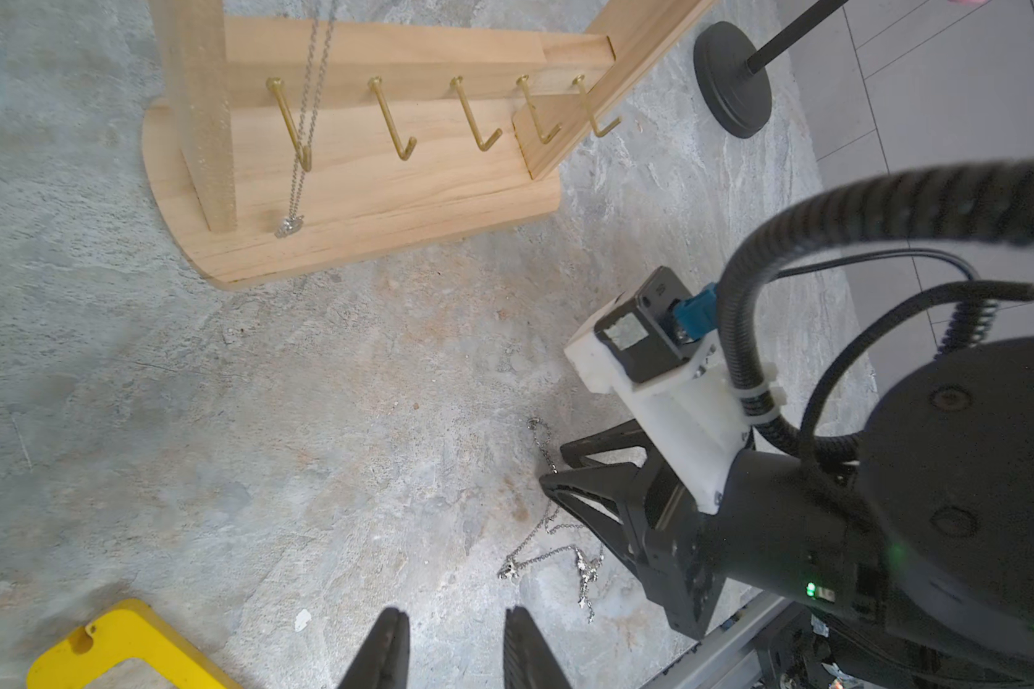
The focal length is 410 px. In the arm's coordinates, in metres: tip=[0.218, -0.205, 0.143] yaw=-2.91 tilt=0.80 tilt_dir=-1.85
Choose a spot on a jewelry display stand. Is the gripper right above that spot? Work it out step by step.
Jewelry display stand: at (393, 196)
Where the gripper would land: (339, 541)
Gap right in the picture ≈ 0.018 m
Gap up in the picture ≈ 0.181 m
Picture right, in the arm's axes = (cos(yaw), sin(yaw)) = (cos(-2.91), sin(-2.91)) = (-0.973, -0.230)
Picture up, in the arm's axes = (-sin(yaw), cos(yaw)) = (0.230, -0.973)
Move = gap right × picture right + gap up × picture up = 0.018 × (-0.973, -0.230) + 0.181 × (0.230, -0.973) = (0.024, -0.180) m
Goal = tip + move = (0.218, -0.205) + (0.024, -0.180) = (0.242, -0.385) m
Length of the move = √(0.024² + (-0.180)²) = 0.182 m
Lined up (within 0.02 m)? 0.182 ≥ 0.02, so no
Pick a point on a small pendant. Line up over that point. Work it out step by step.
Small pendant: at (290, 225)
Where the gripper would land: (339, 541)
Gap right in the picture ≈ -0.036 m
Gap up in the picture ≈ 0.143 m
Picture right, in the arm's axes = (cos(yaw), sin(yaw)) = (cos(-2.91), sin(-2.91)) = (-0.973, -0.230)
Picture up, in the arm's axes = (-sin(yaw), cos(yaw)) = (0.230, -0.973)
Move = gap right × picture right + gap up × picture up = -0.036 × (-0.973, -0.230) + 0.143 × (0.230, -0.973) = (0.068, -0.131) m
Goal = tip + move = (0.218, -0.205) + (0.068, -0.131) = (0.286, -0.336) m
Length of the move = √(0.068² + (-0.131)²) = 0.148 m
Lined up to begin with (within 0.02 m)? 0.148 ≥ 0.02, so no
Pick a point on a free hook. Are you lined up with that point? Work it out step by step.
Free hook: at (377, 81)
Where the gripper would land: (339, 541)
Gap right in the picture ≈ -0.013 m (measured in the arm's xy plane; from this camera angle, the point appears right of the landing spot)
Gap up in the picture ≈ 0.174 m
Picture right, in the arm's axes = (cos(yaw), sin(yaw)) = (cos(-2.91), sin(-2.91)) = (-0.973, -0.230)
Picture up, in the arm's axes = (-sin(yaw), cos(yaw)) = (0.230, -0.973)
Move = gap right × picture right + gap up × picture up = -0.013 × (-0.973, -0.230) + 0.174 × (0.230, -0.973) = (0.053, -0.166) m
Goal = tip + move = (0.218, -0.205) + (0.053, -0.166) = (0.271, -0.371) m
Length of the move = √(0.053² + (-0.166)²) = 0.174 m
Lined up (within 0.02 m)? 0.174 ≥ 0.02, so no
